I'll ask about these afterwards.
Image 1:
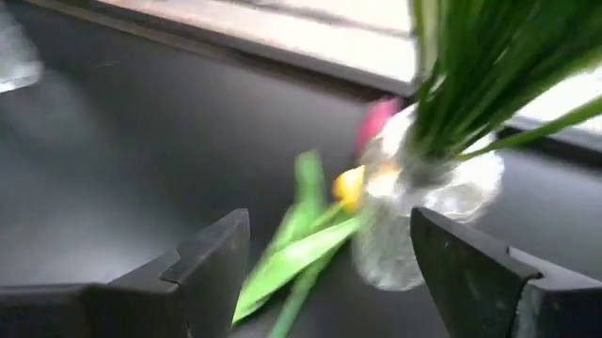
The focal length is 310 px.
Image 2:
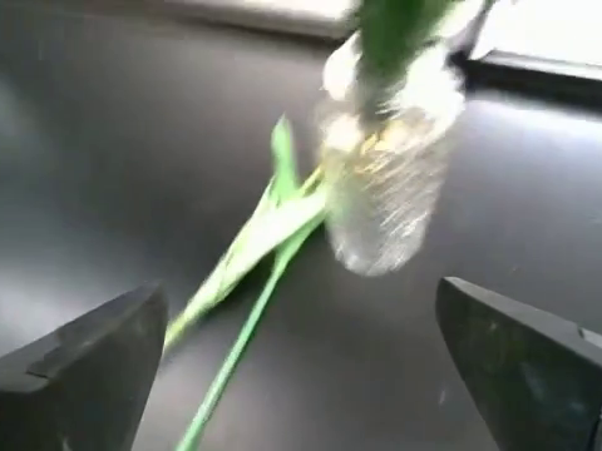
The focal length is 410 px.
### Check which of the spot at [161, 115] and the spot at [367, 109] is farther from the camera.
The spot at [161, 115]

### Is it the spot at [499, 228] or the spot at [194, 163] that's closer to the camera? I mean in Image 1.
The spot at [499, 228]

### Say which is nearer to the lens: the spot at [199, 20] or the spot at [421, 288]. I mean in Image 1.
The spot at [421, 288]

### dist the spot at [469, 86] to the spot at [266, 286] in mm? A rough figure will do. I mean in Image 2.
199 mm

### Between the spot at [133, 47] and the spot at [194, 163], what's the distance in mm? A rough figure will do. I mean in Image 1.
219 mm

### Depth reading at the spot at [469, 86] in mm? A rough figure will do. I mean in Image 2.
293 mm

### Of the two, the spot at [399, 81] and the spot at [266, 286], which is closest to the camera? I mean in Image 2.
The spot at [399, 81]

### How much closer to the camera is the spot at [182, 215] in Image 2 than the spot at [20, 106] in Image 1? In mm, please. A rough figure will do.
68 mm

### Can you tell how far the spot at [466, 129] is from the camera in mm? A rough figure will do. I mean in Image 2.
277 mm

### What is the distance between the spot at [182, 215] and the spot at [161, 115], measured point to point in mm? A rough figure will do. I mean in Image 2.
100 mm

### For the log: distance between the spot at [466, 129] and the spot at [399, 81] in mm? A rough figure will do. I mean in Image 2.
168 mm

